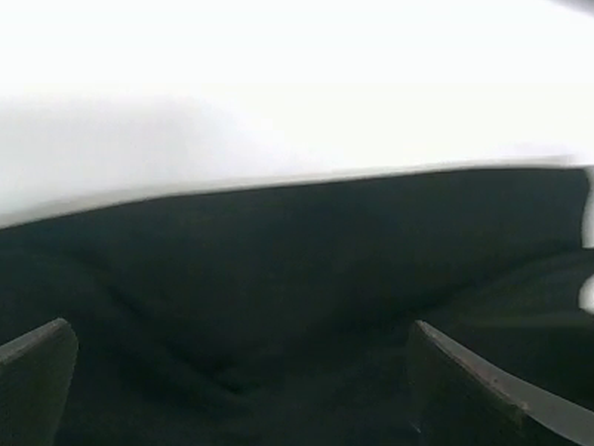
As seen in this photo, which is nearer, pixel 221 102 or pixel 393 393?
pixel 221 102

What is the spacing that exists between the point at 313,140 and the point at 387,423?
19.4 centimetres

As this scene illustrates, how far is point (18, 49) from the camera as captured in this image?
255 millimetres

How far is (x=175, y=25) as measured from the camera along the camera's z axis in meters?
0.303

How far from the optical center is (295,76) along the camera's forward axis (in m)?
0.352

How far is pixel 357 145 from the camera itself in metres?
0.383

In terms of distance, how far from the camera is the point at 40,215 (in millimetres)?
259

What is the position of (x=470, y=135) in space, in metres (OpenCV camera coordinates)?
(0.131, -0.065, 0.456)

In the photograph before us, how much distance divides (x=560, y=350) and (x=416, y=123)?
0.193 meters

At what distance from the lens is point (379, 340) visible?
383mm

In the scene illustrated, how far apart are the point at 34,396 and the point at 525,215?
44.3 cm

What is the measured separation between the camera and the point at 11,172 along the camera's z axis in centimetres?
25.2

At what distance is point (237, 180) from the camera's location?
1.068 ft

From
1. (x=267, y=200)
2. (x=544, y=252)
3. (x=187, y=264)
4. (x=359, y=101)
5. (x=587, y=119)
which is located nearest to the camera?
(x=187, y=264)

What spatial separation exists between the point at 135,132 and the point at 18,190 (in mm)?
64

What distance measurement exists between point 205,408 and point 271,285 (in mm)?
78

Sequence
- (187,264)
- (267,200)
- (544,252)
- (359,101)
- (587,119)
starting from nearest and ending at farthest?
(187,264)
(267,200)
(359,101)
(544,252)
(587,119)

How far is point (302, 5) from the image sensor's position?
1.167ft

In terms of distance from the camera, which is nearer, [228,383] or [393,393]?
[228,383]

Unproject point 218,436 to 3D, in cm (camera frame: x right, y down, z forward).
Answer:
(-4.3, 11.6, 30.6)

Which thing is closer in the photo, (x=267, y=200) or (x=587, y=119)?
(x=267, y=200)

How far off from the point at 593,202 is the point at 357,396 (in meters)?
0.312

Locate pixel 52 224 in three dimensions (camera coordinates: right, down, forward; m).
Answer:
(-0.111, 0.001, 0.258)
